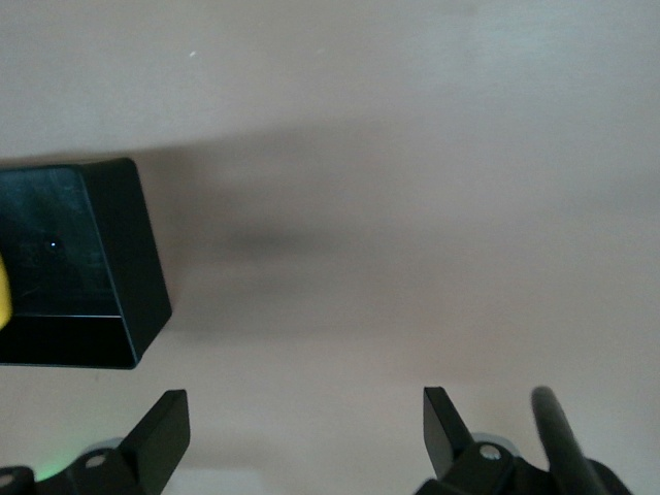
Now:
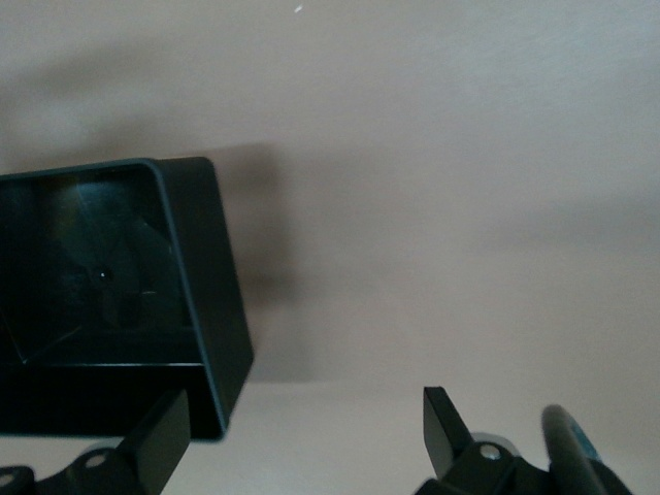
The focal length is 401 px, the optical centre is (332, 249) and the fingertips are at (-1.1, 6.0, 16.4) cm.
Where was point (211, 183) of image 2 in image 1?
[133, 177]
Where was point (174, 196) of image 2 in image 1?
[94, 190]
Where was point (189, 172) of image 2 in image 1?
[110, 171]
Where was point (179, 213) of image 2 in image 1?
[99, 202]
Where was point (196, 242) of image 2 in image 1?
[115, 224]
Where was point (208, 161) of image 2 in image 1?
[130, 160]
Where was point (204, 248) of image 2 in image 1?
[123, 227]
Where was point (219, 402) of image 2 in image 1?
[132, 342]
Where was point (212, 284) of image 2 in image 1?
[130, 256]
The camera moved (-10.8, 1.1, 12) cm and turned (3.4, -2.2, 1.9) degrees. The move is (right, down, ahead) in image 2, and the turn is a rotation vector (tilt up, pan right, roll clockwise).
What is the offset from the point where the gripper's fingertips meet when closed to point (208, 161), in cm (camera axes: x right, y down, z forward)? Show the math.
In image 1: (130, 160)
Lens distortion: small
Without the rotation = (130, 160) rotated by (-3.4, 2.2, -1.9) degrees = (149, 192)
Disparity in x = 149 - 208 = -59 px
Pixels from centre = 149 - 332 = -183 px
Depth = (focal length · move right - pixels from centre · move ahead) / disparity = (401 · (-10.8) - (-183) · 12) / (-59) = (-4330.8 - (-2196)) / (-59) = -2134.8 / (-59) = 36.2 cm
Right of the camera = (x - centre x) · depth / focal length = (208 - 332) · 36.2 / 401 = -11.2 cm
Down from the camera = (y - centre y) · depth / focal length = (161 - 249) · 36.2 / 401 = -7.9 cm
Offset = (right, down, depth) - fingertips = (-11.2, -7.9, 36.2) - (-1.1, 6.0, 16.4) = (-10.1, -13.9, 19.8) cm
Between the fingers? no
